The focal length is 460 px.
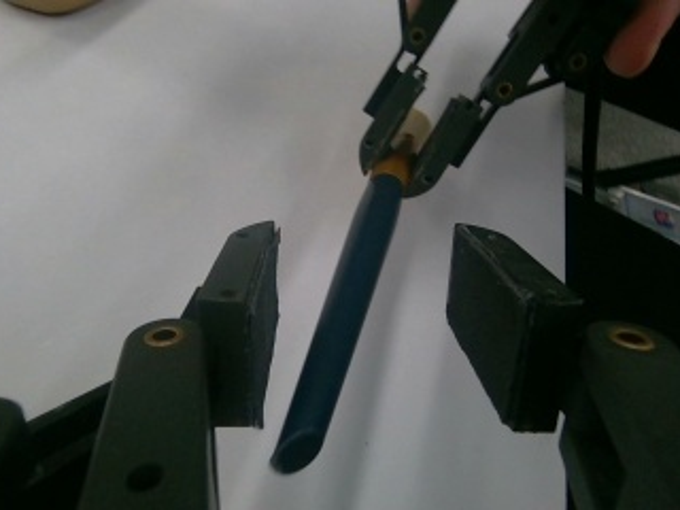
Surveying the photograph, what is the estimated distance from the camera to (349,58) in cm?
27.4

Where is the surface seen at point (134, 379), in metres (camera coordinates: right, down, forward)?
(-0.027, 0.017, 0.060)

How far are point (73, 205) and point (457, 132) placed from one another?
0.151 m

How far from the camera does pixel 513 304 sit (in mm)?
75

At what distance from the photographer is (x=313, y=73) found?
10.18 inches

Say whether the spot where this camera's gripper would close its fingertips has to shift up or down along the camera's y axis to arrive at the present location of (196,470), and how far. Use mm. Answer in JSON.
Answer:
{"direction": "down", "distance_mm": 21}

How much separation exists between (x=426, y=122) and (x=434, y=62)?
0.104 metres

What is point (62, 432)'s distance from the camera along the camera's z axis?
6.2 cm

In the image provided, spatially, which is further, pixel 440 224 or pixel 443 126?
pixel 440 224

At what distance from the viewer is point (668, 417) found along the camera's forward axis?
55 millimetres

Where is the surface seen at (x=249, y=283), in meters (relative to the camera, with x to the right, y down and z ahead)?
(-0.015, 0.005, 0.077)

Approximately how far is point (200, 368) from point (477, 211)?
18.8 cm

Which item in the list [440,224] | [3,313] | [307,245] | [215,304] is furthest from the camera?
[440,224]

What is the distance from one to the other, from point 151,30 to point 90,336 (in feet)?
0.602

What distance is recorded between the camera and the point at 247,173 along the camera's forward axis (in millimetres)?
209

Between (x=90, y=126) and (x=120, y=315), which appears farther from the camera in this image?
(x=90, y=126)

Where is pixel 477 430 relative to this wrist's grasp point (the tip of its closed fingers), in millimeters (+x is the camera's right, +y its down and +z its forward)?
(44, 60, 54)

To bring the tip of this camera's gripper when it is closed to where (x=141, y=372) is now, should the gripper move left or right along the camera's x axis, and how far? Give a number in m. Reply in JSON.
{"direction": "left", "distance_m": 0.032}

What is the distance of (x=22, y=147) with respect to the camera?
0.628ft

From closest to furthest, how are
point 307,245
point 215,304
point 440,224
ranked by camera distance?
point 215,304 < point 307,245 < point 440,224

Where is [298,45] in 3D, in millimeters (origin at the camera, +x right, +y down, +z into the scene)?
(-25, -124, 271)

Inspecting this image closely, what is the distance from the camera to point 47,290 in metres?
0.159

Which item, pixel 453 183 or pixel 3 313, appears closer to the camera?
pixel 3 313

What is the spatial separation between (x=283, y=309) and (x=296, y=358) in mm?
20

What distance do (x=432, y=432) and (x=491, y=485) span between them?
0.025m

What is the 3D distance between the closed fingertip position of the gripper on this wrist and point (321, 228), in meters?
0.090

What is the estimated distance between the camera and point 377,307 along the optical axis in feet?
0.607
